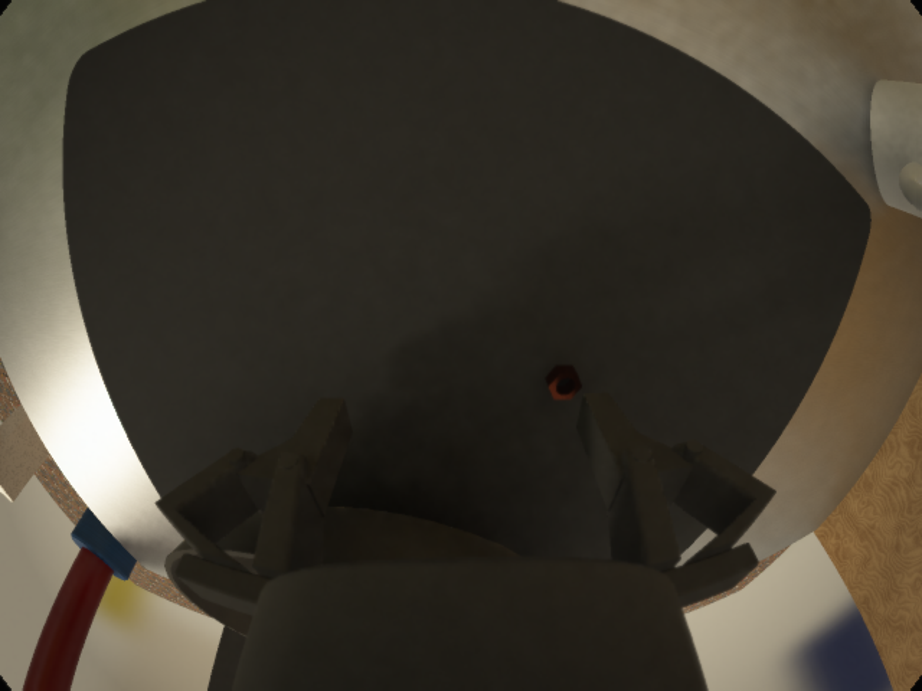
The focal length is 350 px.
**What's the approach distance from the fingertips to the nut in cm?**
1.1 centimeters.

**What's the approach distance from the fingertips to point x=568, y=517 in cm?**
1.5 centimeters.

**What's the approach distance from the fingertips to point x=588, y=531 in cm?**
1.6 centimeters.

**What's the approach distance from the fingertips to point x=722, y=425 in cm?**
1.7 centimeters.

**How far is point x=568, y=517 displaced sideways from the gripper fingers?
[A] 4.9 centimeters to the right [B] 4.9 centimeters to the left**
A

